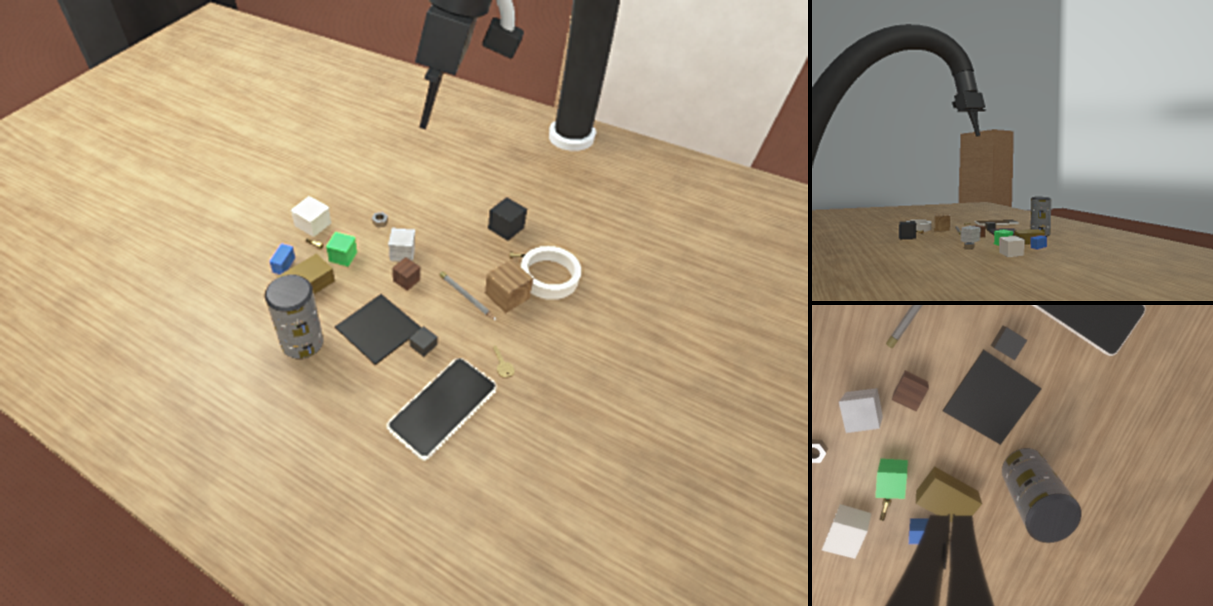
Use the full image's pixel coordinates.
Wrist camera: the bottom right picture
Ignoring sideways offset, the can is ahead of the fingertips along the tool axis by 9.4 in.
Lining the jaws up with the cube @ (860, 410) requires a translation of 4.7 in to the left and 0.4 in up.
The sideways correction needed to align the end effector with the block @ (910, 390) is 2.4 in to the left.
